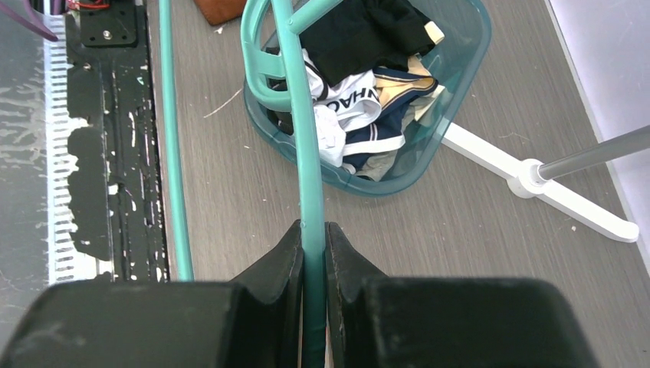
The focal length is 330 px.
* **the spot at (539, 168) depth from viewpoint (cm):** 48
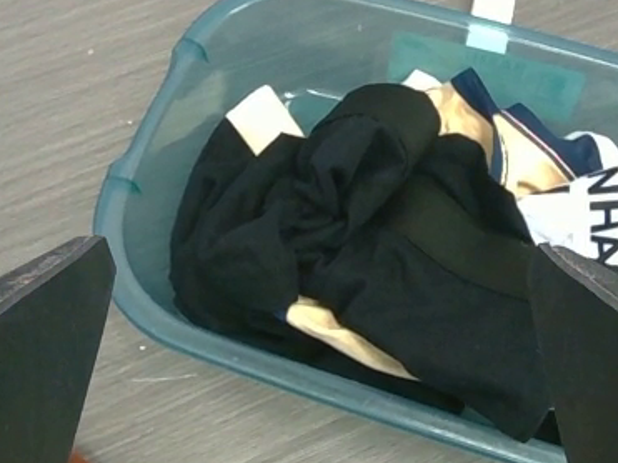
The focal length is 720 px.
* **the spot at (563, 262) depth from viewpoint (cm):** 13
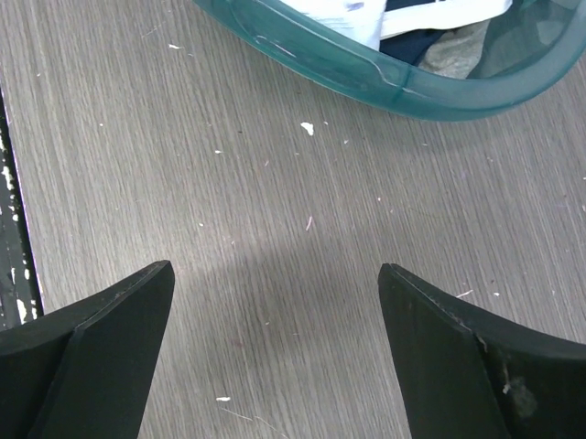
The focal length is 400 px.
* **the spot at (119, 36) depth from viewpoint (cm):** 26
